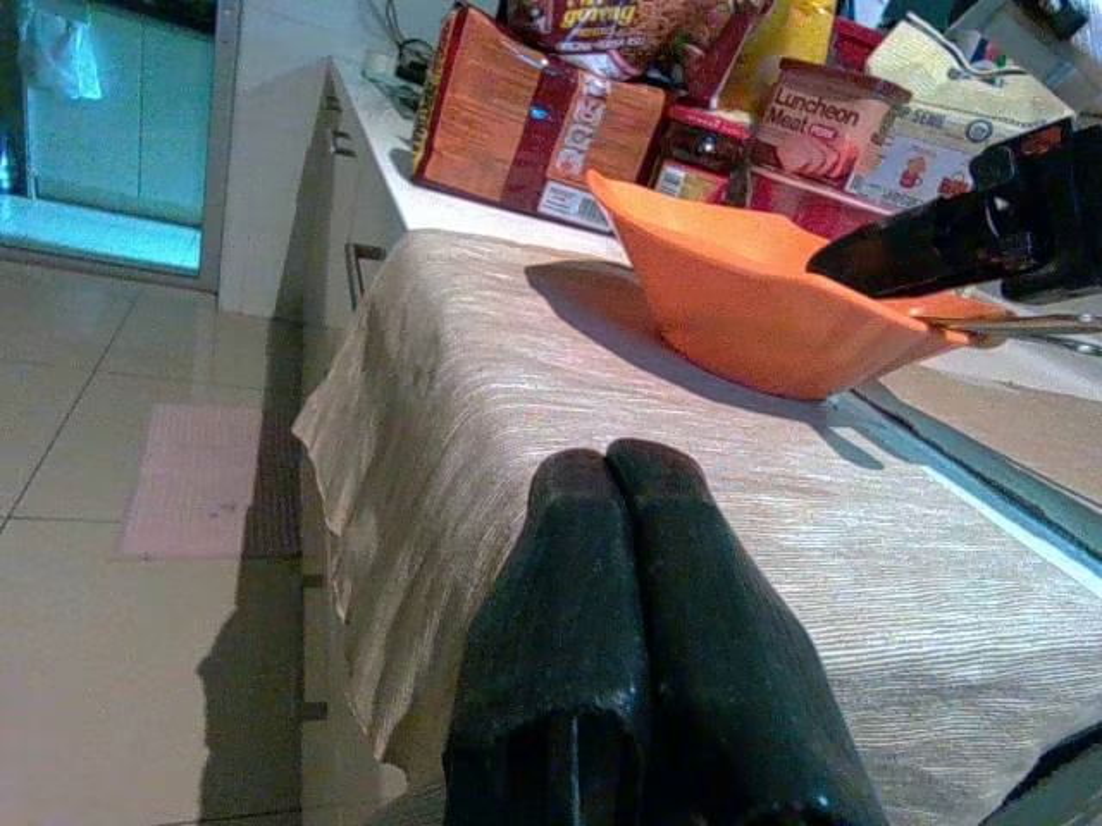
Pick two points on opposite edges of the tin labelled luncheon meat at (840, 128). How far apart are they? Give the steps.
Actual size ≈ 8.9 cm
Edges: (768, 106), (883, 142)
Size in pixels = √((883 − 768)² + (142 − 106)²) = 121 px
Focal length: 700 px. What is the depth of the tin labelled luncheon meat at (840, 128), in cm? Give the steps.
Depth = focal length × actual size ÷ size in pixels = 700 × 8.9 ÷ 121 = 51.5 cm
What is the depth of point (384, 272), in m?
0.378
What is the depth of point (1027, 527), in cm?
25.7
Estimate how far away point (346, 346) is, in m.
0.402
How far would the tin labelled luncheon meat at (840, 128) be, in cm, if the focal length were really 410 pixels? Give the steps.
Depth = focal length × actual size ÷ size in pixels = 410 × 8.9 ÷ 121 = 30.2 cm
